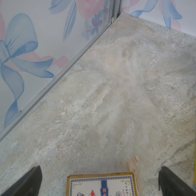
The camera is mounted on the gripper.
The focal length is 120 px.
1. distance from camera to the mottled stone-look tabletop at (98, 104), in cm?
23.5 cm.
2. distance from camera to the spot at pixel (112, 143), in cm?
19.7 cm.
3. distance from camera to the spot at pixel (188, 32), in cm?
38.3 cm.
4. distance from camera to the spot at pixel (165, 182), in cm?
8.1 cm.
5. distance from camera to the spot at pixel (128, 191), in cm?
14.9 cm.
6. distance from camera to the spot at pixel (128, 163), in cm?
18.2 cm.
